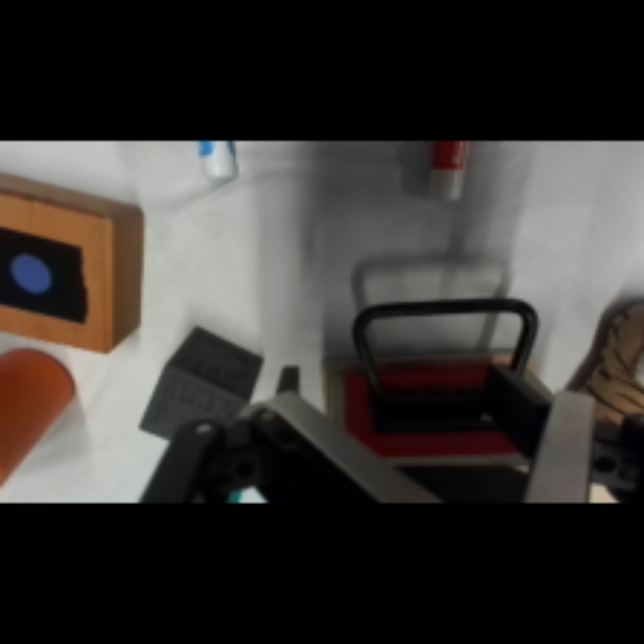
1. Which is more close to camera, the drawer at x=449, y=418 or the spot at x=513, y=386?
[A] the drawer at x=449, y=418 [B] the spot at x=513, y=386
B
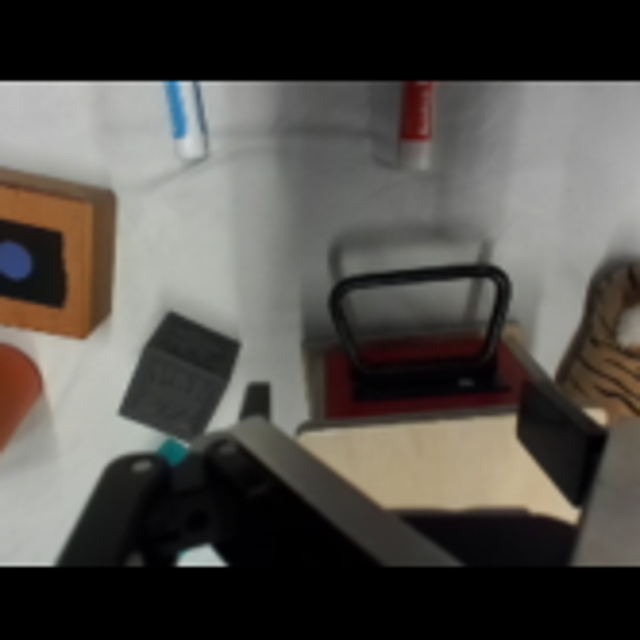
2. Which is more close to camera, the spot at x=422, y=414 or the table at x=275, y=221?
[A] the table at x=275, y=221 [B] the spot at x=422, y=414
B
